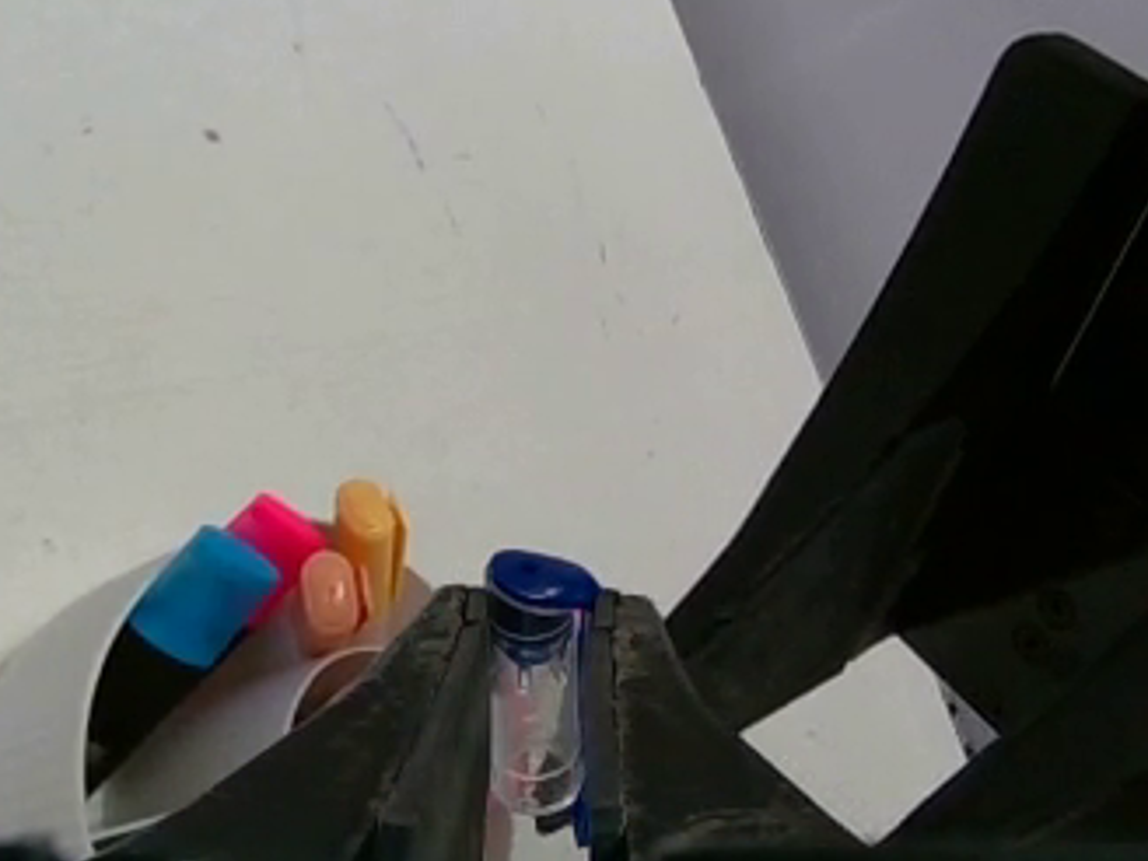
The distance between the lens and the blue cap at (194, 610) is 36 centimetres.
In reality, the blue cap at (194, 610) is 4 centimetres wide.
